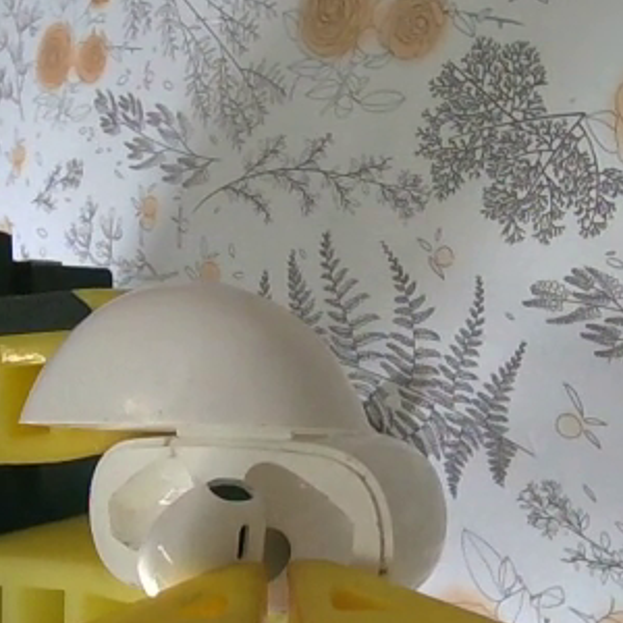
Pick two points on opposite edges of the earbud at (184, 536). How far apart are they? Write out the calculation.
Actual span ~ 1.5 cm
Opposite edges: (139, 551), (264, 511)
Span in pixels = sqrt((264 - 139)**2 + (551 - 511)**2) = 131 px
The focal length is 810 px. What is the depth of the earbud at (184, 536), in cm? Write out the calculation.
Distance from the camera = focal length * actual span / span in pixels = 810 * 1.5 / 131 = 9.3 cm
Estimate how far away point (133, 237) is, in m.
0.424
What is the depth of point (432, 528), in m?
0.098
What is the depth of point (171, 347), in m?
0.090
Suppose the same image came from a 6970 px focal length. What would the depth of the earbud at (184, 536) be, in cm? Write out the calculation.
Distance from the camera = focal length * actual span / span in pixels = 6970 * 1.5 / 131 = 79.8 cm
